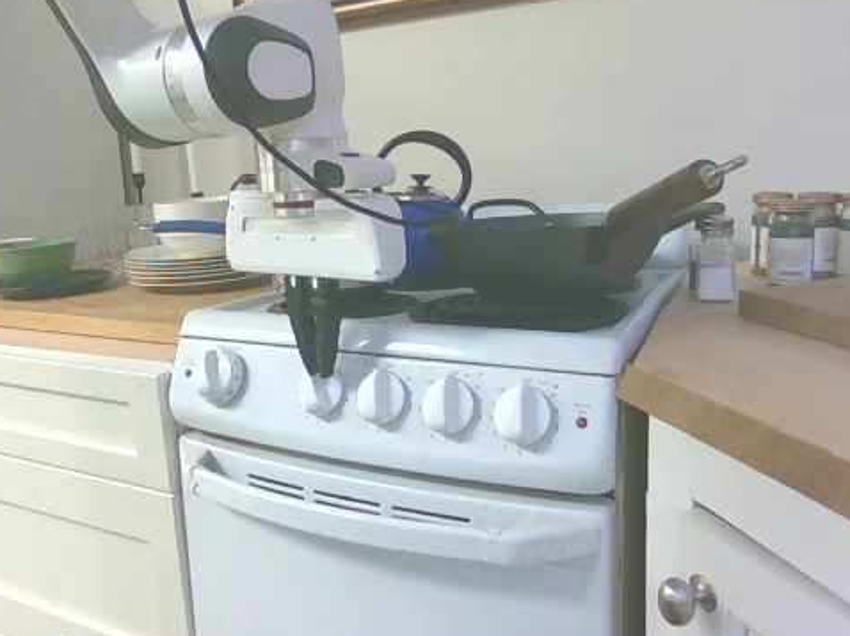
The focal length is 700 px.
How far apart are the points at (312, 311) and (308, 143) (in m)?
0.158
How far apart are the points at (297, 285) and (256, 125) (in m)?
0.175
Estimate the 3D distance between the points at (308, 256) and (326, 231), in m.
0.031
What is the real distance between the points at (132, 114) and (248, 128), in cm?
10.6
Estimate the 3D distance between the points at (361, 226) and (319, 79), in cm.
13.3
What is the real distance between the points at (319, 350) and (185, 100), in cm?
25.7
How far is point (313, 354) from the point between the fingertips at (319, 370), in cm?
2.3
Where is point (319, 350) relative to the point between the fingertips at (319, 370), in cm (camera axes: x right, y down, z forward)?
0.2, -2.1, -1.9
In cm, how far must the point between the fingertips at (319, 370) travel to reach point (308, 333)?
4.0
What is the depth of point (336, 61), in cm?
62.1
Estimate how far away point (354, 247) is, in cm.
60.8
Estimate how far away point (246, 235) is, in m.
0.686
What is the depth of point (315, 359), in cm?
66.5
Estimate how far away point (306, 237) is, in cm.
63.9
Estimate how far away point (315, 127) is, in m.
0.610
